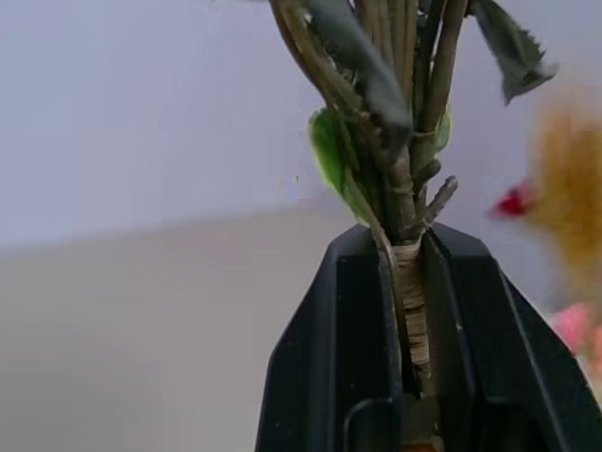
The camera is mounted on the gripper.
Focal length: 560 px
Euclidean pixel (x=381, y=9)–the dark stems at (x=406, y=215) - 3cm.
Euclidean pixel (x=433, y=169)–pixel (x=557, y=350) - 3cm.
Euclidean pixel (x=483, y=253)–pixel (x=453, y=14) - 4cm.
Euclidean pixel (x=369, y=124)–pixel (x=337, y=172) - 1cm.
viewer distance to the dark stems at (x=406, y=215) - 9cm.
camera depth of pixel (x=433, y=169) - 9cm.
